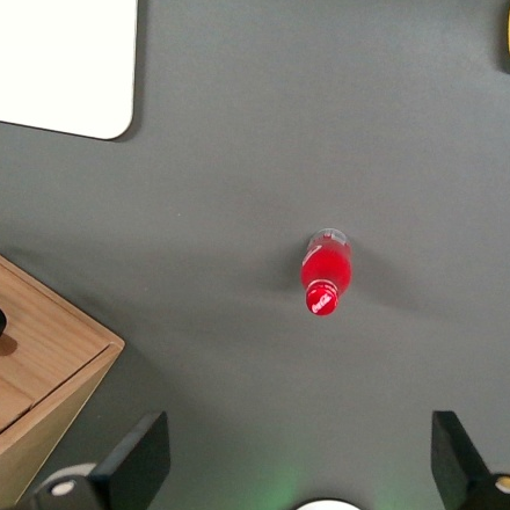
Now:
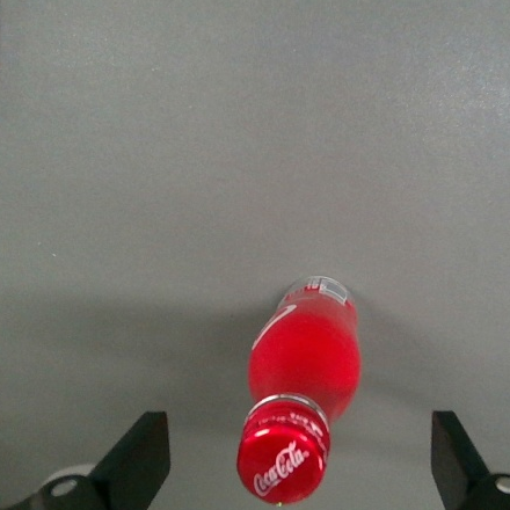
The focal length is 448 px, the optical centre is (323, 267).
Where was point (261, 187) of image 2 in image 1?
[299, 177]
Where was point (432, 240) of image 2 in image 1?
[394, 209]
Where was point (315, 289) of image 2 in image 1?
[329, 236]
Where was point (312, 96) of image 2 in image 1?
[329, 126]
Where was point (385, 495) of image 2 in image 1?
[363, 350]
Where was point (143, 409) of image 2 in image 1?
[229, 300]
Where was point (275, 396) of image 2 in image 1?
[317, 279]
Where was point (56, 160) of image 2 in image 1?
[181, 158]
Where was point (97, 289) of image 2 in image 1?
[204, 232]
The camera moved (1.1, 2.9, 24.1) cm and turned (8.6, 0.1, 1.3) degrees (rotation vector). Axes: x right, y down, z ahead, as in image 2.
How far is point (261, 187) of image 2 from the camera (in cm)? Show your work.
Same point in image 1: (299, 177)
Lens distortion: small
Without the rotation = (299, 177) rotated by (-8.6, -0.1, -1.3) degrees = (297, 246)
Disparity in y = 246 - 187 = 59 px
Pixels from centre = 246 - 267 = -21 px
Depth = (focal length * move down - pixels from centre * move ahead) / disparity = (448 * 2.9 - (-21) * 24.1) / 59 = (1299.2 - (-506.1)) / 59 = 1805.3 / 59 = 30.6 cm
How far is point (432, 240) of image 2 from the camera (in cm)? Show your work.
Same point in image 1: (394, 209)
Lens distortion: small
Without the rotation = (394, 209) rotated by (-8.6, -0.1, -1.3) degrees = (392, 275)
Disparity in x = 392 - 432 = -40 px
Pixels from centre = 392 - 323 = 69 px
Depth = (focal length * move right - pixels from centre * move ahead) / disparity = (448 * 1.1 - 69 * 24.1) / (-40) = (492.8 - 1662.9) / (-40) = -1170.1 / (-40) = 29.3 cm
